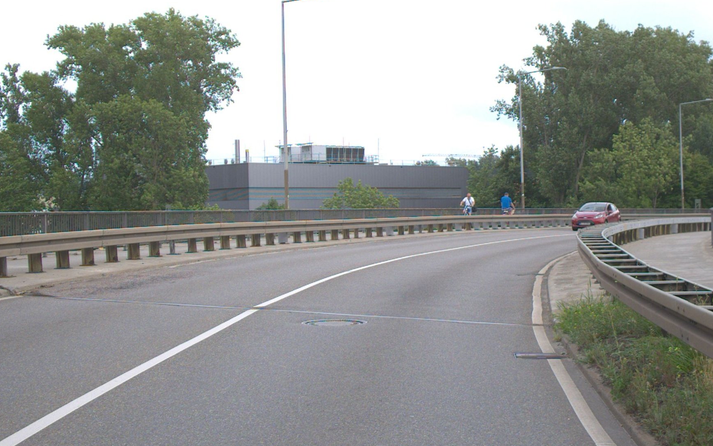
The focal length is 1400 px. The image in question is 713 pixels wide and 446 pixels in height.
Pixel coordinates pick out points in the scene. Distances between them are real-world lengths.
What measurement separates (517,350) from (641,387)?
401 centimetres

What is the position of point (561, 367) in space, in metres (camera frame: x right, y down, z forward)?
(1.85, 1.29, 12.64)

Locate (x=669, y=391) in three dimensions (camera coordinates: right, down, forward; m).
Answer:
(2.18, 1.17, 9.79)

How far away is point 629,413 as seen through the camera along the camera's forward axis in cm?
950

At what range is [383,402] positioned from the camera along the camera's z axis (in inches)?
414

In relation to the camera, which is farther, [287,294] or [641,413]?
[287,294]

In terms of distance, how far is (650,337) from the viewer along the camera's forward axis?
504 inches

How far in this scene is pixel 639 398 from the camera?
9.94m

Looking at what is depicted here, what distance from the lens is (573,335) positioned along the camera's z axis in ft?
48.4

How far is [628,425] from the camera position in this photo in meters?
9.44

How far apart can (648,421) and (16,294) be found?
40.7ft

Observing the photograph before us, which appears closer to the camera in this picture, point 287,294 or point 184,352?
point 184,352

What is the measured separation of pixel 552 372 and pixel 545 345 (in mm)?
2183

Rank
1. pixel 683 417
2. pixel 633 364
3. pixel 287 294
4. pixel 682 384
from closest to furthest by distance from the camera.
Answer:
pixel 683 417
pixel 682 384
pixel 633 364
pixel 287 294

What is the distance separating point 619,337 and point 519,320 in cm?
418

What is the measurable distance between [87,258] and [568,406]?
17838 millimetres

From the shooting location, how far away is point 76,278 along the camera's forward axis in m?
22.2

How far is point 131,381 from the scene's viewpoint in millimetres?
11325

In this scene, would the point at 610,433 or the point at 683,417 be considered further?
the point at 610,433

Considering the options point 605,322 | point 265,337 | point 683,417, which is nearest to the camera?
point 683,417

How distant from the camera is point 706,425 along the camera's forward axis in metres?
7.37

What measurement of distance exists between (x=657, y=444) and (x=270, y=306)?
10296 millimetres

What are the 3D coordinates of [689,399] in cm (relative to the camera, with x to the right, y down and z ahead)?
(208, 110, 877)
